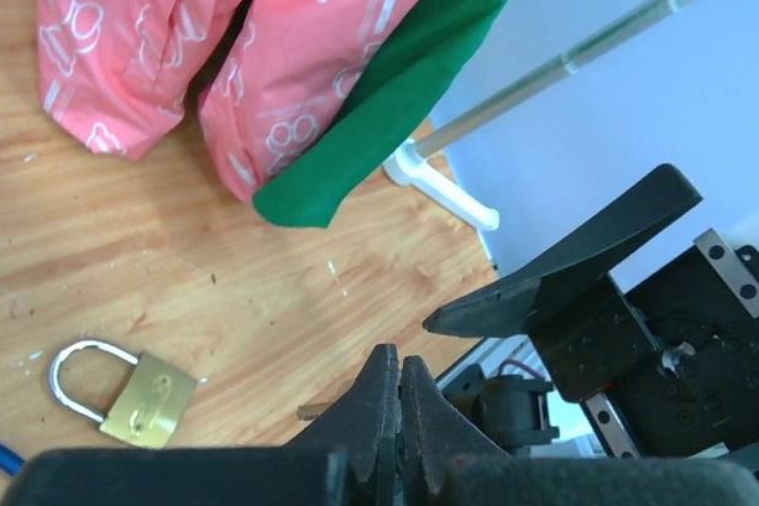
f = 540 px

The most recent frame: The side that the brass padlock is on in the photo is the left.
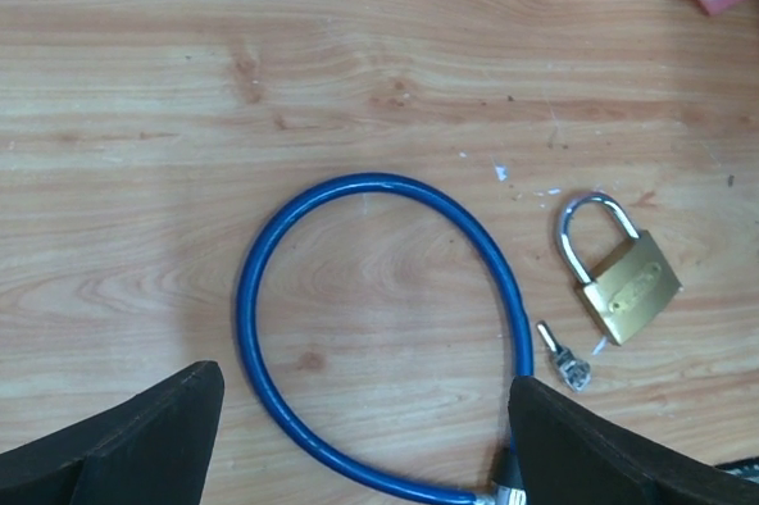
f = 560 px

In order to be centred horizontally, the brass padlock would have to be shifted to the left.
